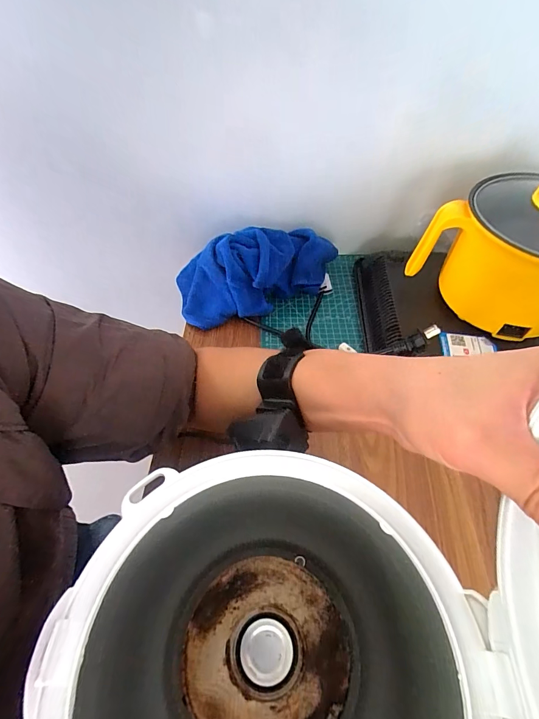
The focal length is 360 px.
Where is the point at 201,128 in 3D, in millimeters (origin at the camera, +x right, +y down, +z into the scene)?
(-77, -259, 403)

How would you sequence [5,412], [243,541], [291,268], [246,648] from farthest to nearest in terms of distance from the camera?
[291,268]
[243,541]
[246,648]
[5,412]

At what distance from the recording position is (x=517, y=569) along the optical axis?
6.30 inches

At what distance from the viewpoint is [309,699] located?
9.00 inches

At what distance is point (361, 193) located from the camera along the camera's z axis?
0.488 meters

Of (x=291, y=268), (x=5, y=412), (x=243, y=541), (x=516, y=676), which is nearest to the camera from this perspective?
(x=516, y=676)

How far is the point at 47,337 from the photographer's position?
9.75 inches

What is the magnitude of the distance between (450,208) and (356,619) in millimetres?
411

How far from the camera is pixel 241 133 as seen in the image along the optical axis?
1.261 ft

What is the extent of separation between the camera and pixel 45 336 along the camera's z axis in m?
0.246

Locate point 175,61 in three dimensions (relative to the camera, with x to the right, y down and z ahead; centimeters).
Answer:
(-8.2, -26.0, 31.4)

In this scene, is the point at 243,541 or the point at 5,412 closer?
the point at 5,412

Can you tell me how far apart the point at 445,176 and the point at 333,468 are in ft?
1.417

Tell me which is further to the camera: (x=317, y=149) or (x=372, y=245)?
(x=372, y=245)

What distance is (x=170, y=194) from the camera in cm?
55.2

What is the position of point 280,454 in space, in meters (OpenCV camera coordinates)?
(0.007, 0.060, 0.227)

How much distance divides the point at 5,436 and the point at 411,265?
0.451 meters

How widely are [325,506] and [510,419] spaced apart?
13.3 centimetres

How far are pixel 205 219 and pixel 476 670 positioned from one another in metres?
0.598

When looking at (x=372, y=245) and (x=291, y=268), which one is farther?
(x=372, y=245)

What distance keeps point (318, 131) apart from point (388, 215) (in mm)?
230

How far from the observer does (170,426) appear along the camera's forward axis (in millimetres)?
320

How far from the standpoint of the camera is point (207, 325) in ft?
1.730
